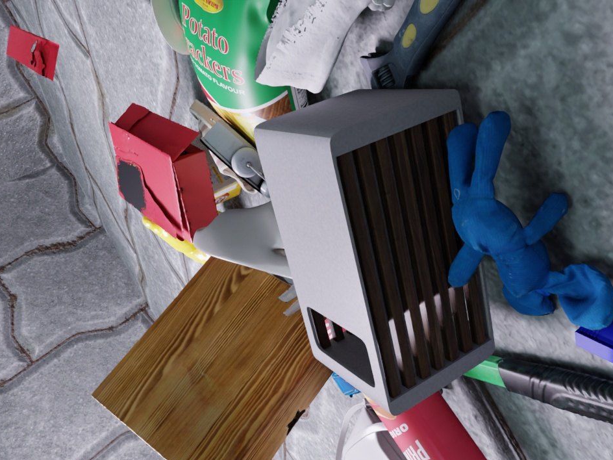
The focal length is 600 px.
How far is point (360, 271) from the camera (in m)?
0.43
